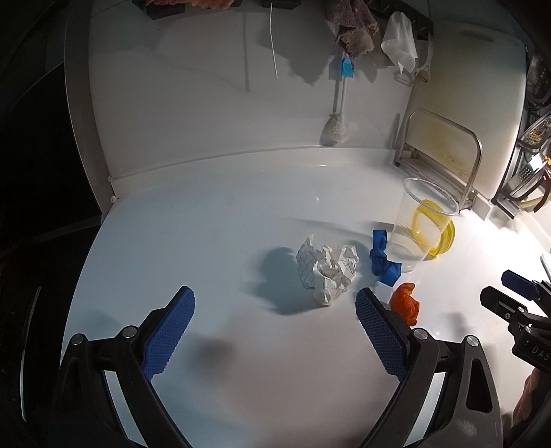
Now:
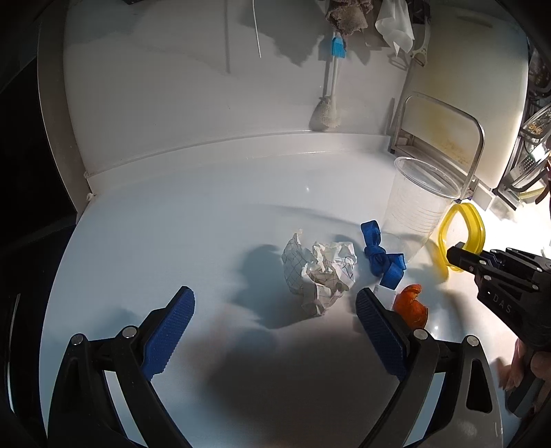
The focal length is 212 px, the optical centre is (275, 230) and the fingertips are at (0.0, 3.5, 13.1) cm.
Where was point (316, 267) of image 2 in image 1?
[325, 264]
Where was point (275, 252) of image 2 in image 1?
[290, 253]
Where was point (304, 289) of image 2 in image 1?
[315, 282]
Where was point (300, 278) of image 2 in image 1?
[311, 273]
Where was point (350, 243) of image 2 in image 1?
[353, 246]
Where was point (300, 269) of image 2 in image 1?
[312, 265]
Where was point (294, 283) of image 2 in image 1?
[306, 278]
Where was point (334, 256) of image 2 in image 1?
[339, 256]
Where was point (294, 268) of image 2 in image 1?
[306, 265]
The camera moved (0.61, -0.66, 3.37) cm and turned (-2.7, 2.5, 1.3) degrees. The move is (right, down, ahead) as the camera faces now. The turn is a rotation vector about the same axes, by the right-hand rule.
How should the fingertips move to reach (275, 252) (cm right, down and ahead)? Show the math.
In image 1: (290, 253)
Lens distortion: small
Without the rotation = (290, 253) rotated by (2.7, -2.5, -1.3) degrees = (281, 243)
Shift in y = 243 − 252 = -9 px, too small to triangulate
Estimated depth ≈ 20.3 cm
Right of the camera = (x − centre x) × depth ÷ focal length = (275 − 275) × 20.3 ÷ 212 = 0.0 cm
Down from the camera = (y − centre y) × depth ÷ focal length = (252 − 230) × 20.3 ÷ 212 = 2.1 cm
From the fingertips = (right, down, depth) − fingertips = (0.0, 2.1, 20.3) − (0.0, 3.5, 13.1) = (0.0, -1.4, 7.2) cm
Between the fingers? no
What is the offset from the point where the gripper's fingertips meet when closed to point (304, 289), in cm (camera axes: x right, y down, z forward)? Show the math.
In image 1: (315, 282)
Lens distortion: small
Without the rotation = (315, 282) rotated by (2.7, -2.5, -1.3) degrees = (306, 270)
Shift in y = 270 − 289 = -19 px
Pixels from centre = 270 − 230 = 40 px
Depth = (focal length × move down − pixels from centre × move ahead) ÷ shift = (212 × (-0.66) − 40 × 3.37) ÷ (-19) = (-139.92 − 134.8) ÷ (-19) = -274.72 ÷ (-19) = 14.5 cm
Right of the camera ≈ 2.1 cm
Down from the camera ≈ 4.2 cm
From the fingertips = (right, down, depth) − fingertips = (2.1, 4.2, 14.5) − (0.0, 3.5, 13.1) = (2.1, 0.7, 1.4) cm
Between the fingers? maybe
